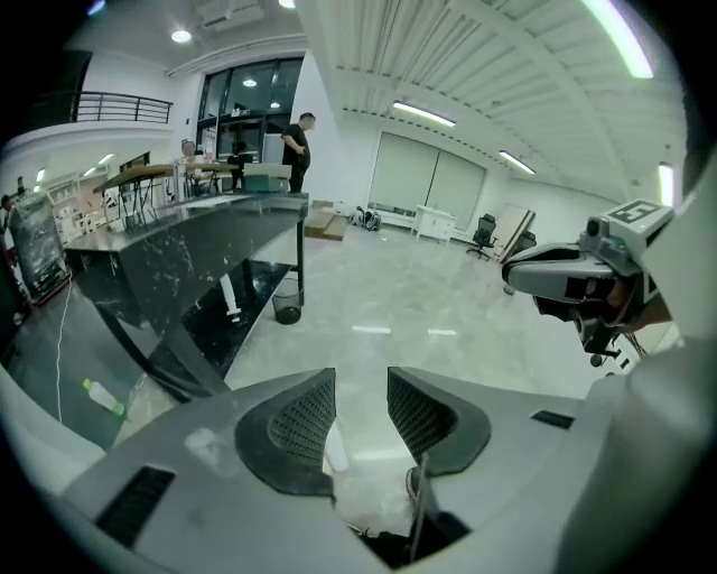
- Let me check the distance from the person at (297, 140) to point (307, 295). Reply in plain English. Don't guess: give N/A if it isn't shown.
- Estimated: 2.16 metres.
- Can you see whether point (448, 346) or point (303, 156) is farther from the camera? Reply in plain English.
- Point (303, 156) is more distant.
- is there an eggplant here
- No
